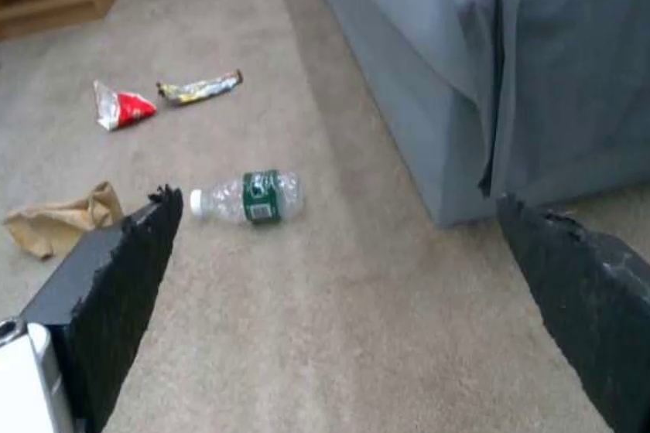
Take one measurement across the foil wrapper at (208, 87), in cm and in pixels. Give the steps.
True span ≈ 18.8 cm
Edges: (161, 95), (241, 83)
Span in pixels = √((241 − 161)² + (95 − 83)²) = 81 px
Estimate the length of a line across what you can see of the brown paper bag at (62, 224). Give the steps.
True span ≈ 17.7 cm
Edges: (14, 241), (120, 206)
Span in pixels = √((120 − 14)² + (241 − 206)²) = 112 px
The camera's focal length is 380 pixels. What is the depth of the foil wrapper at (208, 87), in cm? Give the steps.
Depth = focal length × true span / span in pixels = 380 × 18.8 / 81 = 88.2 cm
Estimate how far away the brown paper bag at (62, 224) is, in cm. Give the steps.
Depth = focal length × true span / span in pixels = 380 × 17.7 / 112 = 60.1 cm
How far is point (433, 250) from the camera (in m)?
0.53
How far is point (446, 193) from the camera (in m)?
0.52
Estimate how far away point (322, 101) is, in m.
0.82
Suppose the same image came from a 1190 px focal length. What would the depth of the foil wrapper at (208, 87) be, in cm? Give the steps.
Depth = focal length × true span / span in pixels = 1190 × 18.8 / 81 = 276.2 cm
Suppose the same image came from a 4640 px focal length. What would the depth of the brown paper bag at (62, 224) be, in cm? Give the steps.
Depth = focal length × true span / span in pixels = 4640 × 17.7 / 112 = 733.3 cm
